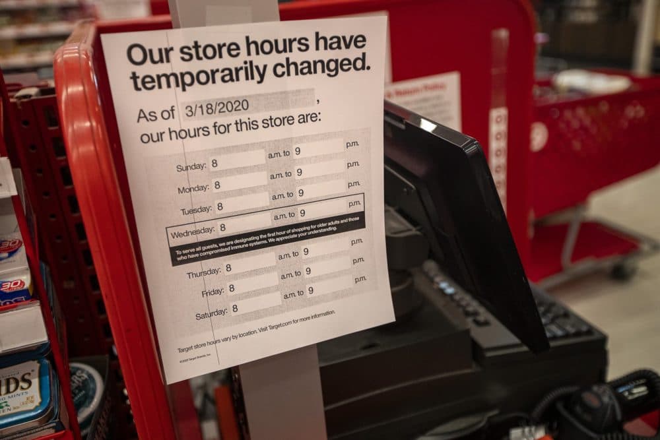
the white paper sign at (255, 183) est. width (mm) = 209
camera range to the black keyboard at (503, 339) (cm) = 80.2
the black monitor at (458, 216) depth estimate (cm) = 68.4
